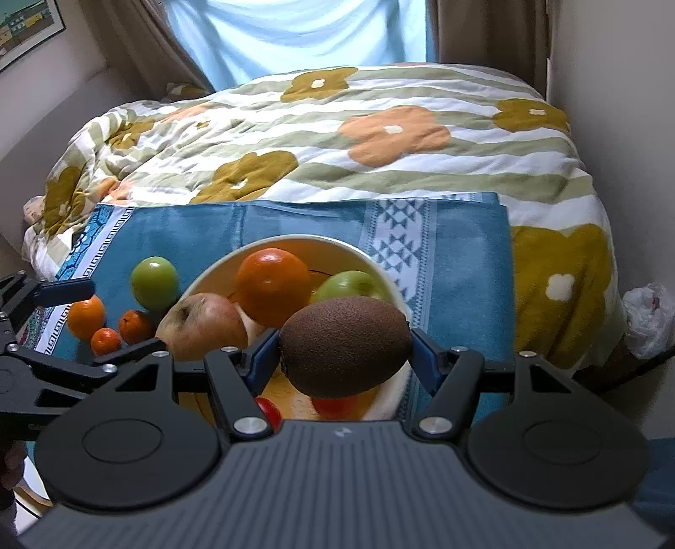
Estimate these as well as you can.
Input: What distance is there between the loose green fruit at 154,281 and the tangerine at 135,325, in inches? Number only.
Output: 2.0
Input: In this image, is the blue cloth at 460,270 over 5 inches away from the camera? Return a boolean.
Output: True
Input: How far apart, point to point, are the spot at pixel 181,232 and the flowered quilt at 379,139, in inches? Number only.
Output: 21.5
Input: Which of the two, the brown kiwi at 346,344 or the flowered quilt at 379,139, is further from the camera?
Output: flowered quilt
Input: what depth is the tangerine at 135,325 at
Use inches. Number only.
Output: 10.3
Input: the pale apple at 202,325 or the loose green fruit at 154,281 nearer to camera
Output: pale apple
